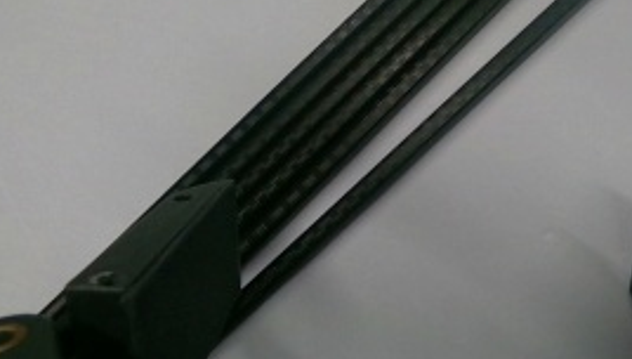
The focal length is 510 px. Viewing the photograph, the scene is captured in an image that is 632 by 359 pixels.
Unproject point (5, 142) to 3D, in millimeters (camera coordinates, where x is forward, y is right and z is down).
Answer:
(137, -76, -9)

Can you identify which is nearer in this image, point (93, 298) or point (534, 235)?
point (93, 298)

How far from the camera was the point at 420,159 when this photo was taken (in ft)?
0.389

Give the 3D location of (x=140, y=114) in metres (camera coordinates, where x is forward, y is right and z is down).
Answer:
(0.135, -0.043, -0.016)

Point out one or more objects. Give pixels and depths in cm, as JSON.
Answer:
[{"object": "lone rod", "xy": [501, 64], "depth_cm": 12.5}]

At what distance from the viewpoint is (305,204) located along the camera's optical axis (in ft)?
0.389

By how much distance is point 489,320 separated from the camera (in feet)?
0.340

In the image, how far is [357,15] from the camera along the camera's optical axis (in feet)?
0.444

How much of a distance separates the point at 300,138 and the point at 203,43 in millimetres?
42

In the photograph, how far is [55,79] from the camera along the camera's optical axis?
14.4 cm

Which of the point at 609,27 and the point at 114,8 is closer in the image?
the point at 609,27

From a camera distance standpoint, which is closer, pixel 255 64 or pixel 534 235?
pixel 534 235

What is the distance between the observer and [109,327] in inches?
2.56

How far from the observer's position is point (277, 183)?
120mm

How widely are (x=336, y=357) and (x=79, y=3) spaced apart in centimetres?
12.2

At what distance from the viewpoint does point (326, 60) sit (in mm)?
131

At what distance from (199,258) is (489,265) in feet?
0.201

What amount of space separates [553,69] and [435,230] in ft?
0.171
